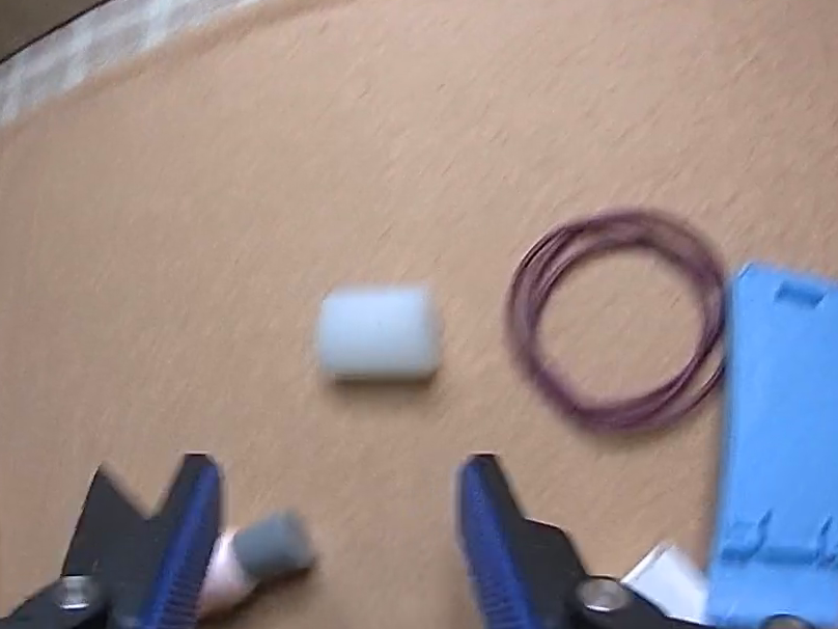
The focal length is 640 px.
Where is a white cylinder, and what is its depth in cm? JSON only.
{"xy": [371, 332], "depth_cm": 15.8}
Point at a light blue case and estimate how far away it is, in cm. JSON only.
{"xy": [798, 421], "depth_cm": 10.6}
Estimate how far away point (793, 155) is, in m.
0.128
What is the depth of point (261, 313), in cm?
18.5
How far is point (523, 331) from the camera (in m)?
0.150
